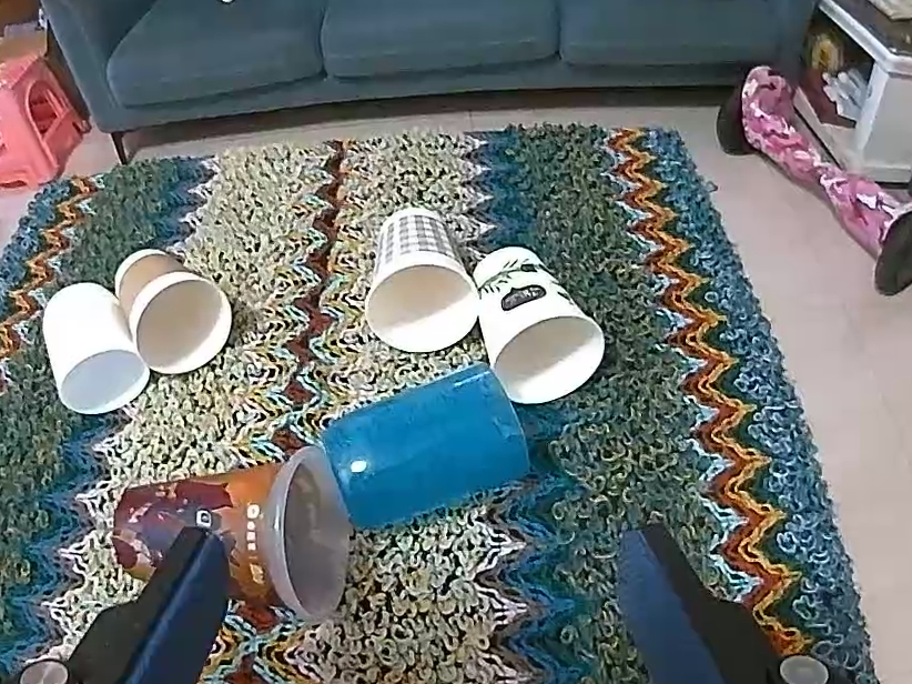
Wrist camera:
Hey, in this wrist-cam shot, is the printed plastic cup at (418, 301) down or up from the blue cup at (431, 446)?
=> up
If the robot picked up the plain white cup at (98, 371), which horizontal direction would it need to carry it to reach the blue cup at (431, 446)?
=> right
How must the plain white cup at (98, 371) translate in the camera frame (left/right, up/down, forward/back) to arrive where the printed plastic cup at (418, 301) is? [millimetres] Use signs: + is right and up and forward.
=> [+213, +44, +13]
Is the 100 millimetres finger gap too small to fit the printed plastic cup at (418, 301)?
=> no
Is the blue cup at (431, 446) under 130 millimetres wide?
=> yes
